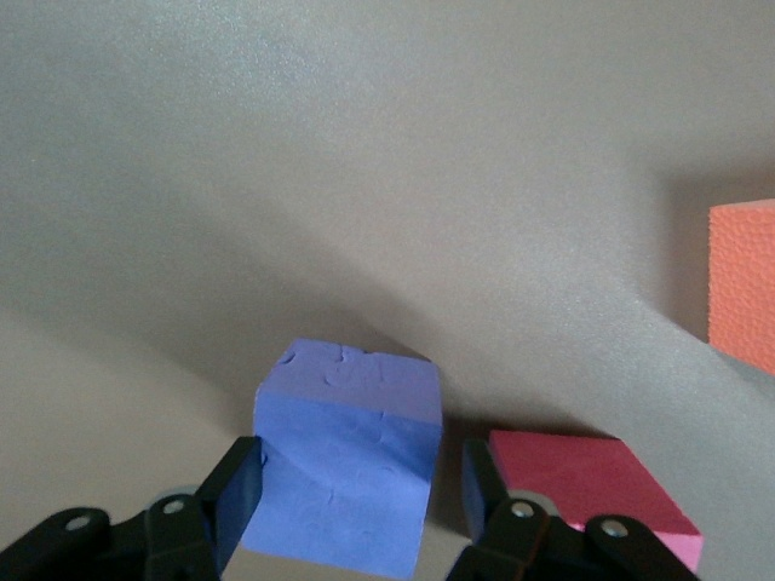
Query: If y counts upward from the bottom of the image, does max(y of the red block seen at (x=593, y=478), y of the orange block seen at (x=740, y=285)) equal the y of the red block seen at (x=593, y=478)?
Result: No
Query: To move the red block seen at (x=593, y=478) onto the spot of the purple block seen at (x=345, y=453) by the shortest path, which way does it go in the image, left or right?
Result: Left
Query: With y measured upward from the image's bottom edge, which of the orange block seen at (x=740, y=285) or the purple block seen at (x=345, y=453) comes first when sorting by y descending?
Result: The orange block
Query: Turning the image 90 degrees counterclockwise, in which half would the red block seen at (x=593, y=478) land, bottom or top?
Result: Top
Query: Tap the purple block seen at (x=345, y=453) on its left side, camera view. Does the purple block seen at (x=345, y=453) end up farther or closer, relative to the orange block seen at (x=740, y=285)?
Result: Closer
